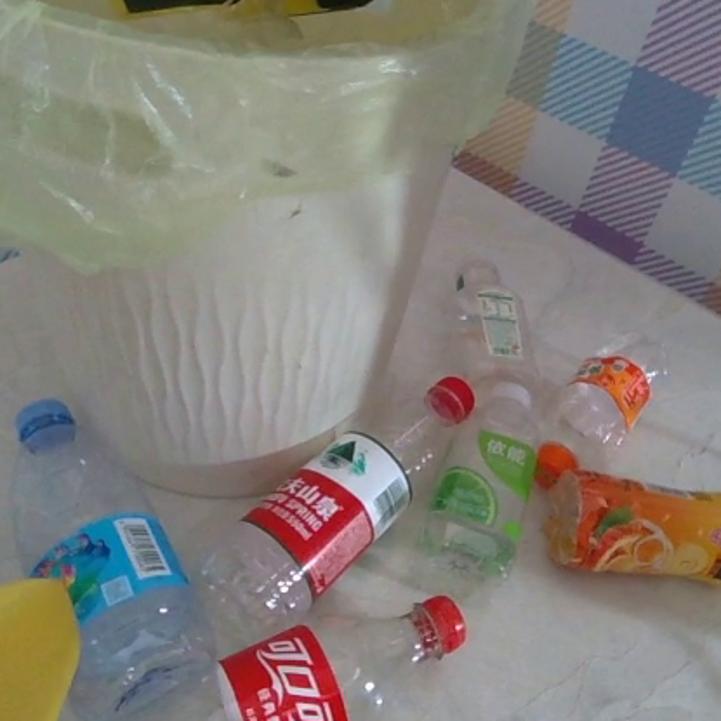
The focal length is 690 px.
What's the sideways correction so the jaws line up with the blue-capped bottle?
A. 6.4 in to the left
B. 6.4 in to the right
A
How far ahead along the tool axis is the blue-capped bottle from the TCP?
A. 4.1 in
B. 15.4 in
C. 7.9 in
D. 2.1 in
C
